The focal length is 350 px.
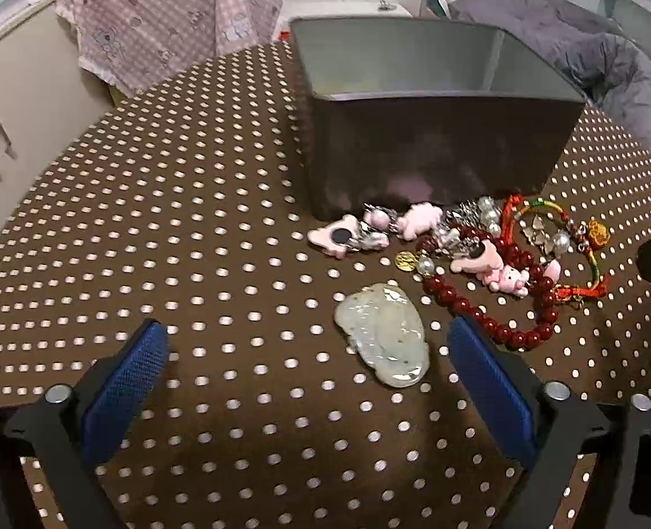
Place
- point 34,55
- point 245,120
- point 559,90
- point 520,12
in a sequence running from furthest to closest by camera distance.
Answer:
point 520,12, point 34,55, point 245,120, point 559,90

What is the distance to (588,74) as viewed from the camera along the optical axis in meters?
0.741

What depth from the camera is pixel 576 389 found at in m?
0.118

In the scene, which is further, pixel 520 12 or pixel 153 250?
pixel 520 12

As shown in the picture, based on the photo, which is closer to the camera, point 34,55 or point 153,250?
point 153,250

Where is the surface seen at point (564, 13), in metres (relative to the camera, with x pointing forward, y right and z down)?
(0.897, 1.019, -0.978)

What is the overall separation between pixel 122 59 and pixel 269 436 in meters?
1.033

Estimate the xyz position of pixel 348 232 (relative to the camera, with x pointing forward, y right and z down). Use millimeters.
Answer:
(154, 10, -14)

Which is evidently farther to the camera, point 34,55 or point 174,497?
point 34,55

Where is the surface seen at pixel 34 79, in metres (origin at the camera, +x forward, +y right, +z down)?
(0.508, -0.671, -0.402)

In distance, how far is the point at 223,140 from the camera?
0.649ft

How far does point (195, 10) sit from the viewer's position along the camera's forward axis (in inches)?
25.68

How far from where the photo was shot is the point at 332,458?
109 mm

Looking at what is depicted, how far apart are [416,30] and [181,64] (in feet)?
2.769

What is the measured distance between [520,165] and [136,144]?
23.1cm

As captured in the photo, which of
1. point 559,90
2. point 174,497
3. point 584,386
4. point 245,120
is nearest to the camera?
point 174,497

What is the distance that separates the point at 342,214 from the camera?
0.539ft

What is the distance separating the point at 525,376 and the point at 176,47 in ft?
3.235

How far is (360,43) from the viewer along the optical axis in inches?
6.84

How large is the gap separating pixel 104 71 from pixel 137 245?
3.111 feet

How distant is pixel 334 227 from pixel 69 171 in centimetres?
18.2

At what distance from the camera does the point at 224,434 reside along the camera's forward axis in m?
0.112

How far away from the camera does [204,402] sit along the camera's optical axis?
0.118 m
